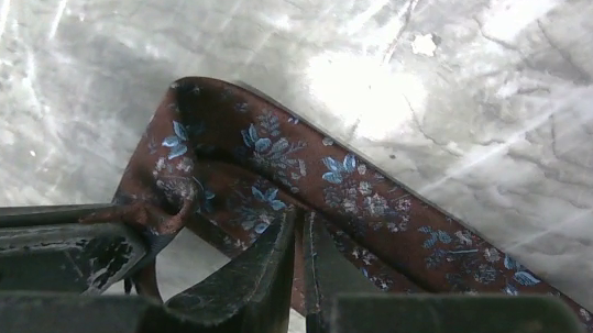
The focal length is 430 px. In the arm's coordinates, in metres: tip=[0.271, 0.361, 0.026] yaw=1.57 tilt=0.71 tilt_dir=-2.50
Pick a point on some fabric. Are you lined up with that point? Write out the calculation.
Fabric: at (222, 161)
Going straight down, the gripper lands at: (297, 223)
Gap right in the picture ≈ -0.029 m
Gap up in the picture ≈ 0.019 m
Picture right, in the arm's axes = (cos(yaw), sin(yaw)) = (cos(1.57), sin(1.57)) = (0.001, 1.000)
Picture up, in the arm's axes = (-sin(yaw), cos(yaw)) = (-1.000, 0.001)
Move = gap right × picture right + gap up × picture up = -0.029 × (0.001, 1.000) + 0.019 × (-1.000, 0.001) = (-0.019, -0.029) m
Target = tip + move = (0.271, 0.361) + (-0.019, -0.029) = (0.252, 0.332) m
Distance to move = √((-0.019)² + (-0.029)²) = 0.035 m
Lined up (within 0.02 m)? 0.035 ≥ 0.02, so no
